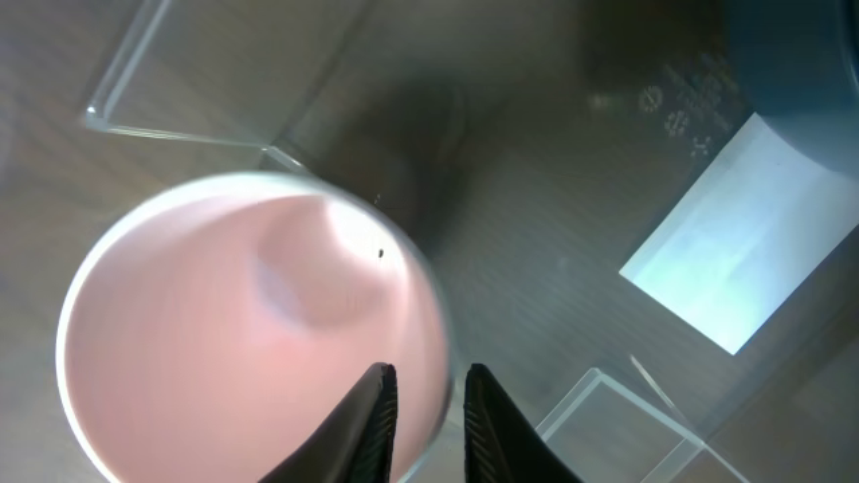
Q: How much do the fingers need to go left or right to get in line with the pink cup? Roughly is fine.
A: left by 39 mm
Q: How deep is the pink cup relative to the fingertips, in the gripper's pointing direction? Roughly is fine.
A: 57 mm
